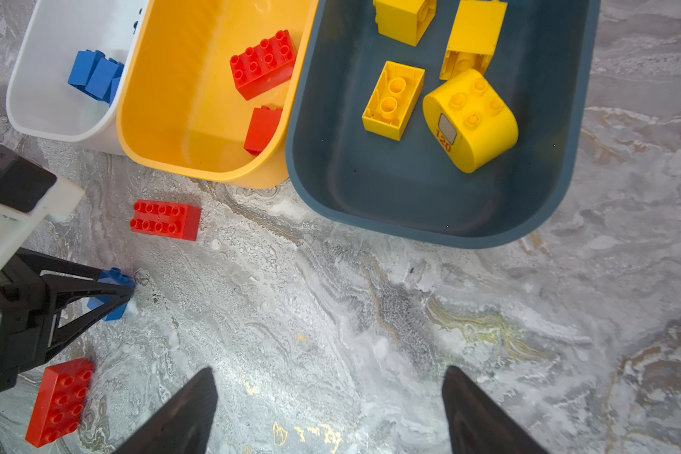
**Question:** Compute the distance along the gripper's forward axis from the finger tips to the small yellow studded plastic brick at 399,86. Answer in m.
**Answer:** The along-axis distance from the fingertips to the small yellow studded plastic brick at 399,86 works out to 0.176 meters.

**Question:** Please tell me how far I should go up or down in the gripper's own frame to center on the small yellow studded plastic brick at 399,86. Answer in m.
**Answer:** The up/down offset of the small yellow studded plastic brick at 399,86 from the tool axis, in the gripper's frame, is 0.088 meters up.

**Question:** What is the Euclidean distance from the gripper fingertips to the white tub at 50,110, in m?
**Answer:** Measured from the fingertips, the white tub at 50,110 is 0.414 meters away.

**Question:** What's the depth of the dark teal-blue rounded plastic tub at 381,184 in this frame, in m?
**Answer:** The distance between the lens and the dark teal-blue rounded plastic tub at 381,184 is 0.222 meters.

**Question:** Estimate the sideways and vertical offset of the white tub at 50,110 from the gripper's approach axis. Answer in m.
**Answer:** The in-plane displacement from the gripper axis to the white tub at 50,110 amounts to 0.310 meters left and 0.065 meters up.

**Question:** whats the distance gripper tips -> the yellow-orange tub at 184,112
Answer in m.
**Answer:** From the end effector fingertips to the yellow-orange tub at 184,112 it is 0.290 meters.

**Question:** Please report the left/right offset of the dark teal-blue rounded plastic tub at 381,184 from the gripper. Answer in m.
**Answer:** The sideways correction needed to align the end effector with the dark teal-blue rounded plastic tub at 381,184 is 0.048 meters right.

